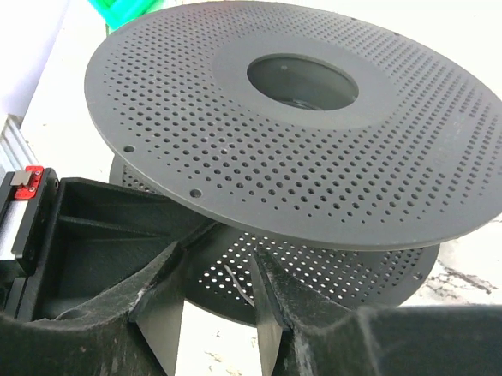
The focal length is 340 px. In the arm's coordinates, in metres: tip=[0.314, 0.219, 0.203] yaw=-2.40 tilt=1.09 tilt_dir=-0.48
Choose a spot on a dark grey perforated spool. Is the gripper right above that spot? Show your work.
Dark grey perforated spool: pixel (296, 146)
Where the gripper would land: (238, 251)
Offset right in the image ~ 0.043 m
Offset up in the image ~ 0.038 m
Image right, in the arm's axes = (cos(yaw), sin(yaw)) = (cos(-2.40), sin(-2.40)) = (-0.737, -0.675)
Image up, in the arm's axes = (-sin(yaw), cos(yaw)) = (0.675, -0.737)
Move = offset right * image right + offset up * image up = 0.043 * (-0.737, -0.675) + 0.038 * (0.675, -0.737) = (-0.006, -0.057) m
New position = tip + move = (0.314, 0.219) + (-0.006, -0.057) = (0.308, 0.162) m
Length of the move = sqrt((-0.006)**2 + (-0.057)**2) = 0.057 m
Lined up (within 0.02 m)? 0.057 >= 0.02, so no
